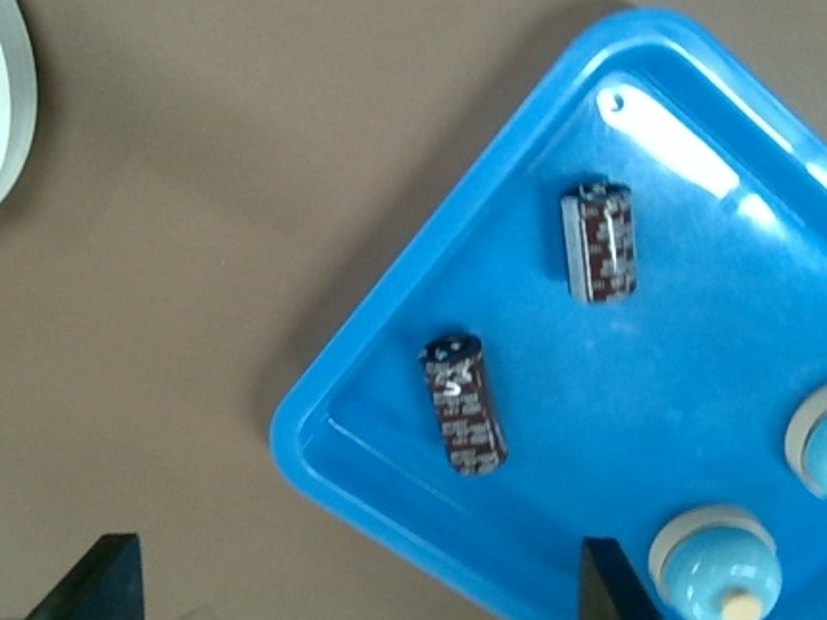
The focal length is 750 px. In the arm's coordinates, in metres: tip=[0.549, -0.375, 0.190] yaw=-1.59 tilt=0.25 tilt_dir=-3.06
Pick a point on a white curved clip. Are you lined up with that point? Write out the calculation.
White curved clip: pixel (14, 116)
Spot straight below the gripper: (371, 317)
Offset right in the image ≈ -0.140 m
Offset up in the image ≈ 0.087 m
Image right, in the arm's axes = (cos(yaw), sin(yaw)) = (cos(-1.59), sin(-1.59)) = (-0.019, -1.000)
Image up, in the arm's axes = (-sin(yaw), cos(yaw)) = (1.000, -0.019)
Move = offset right × image right + offset up × image up = -0.140 × (-0.019, -1.000) + 0.087 × (1.000, -0.019) = (0.090, 0.138) m
Target = tip + move = (0.549, -0.375) + (0.090, 0.138) = (0.639, -0.237) m
Length of the move = √(0.090² + 0.138²) = 0.165 m
Lined up (within 0.02 m)? 0.165 ≥ 0.02, so no
